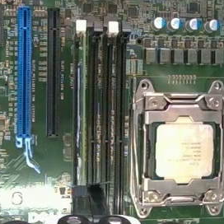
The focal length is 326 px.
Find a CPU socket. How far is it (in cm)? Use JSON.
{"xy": [181, 148], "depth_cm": 23.6}
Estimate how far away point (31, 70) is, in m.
0.232
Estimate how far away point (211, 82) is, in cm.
24.3
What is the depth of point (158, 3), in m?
0.239
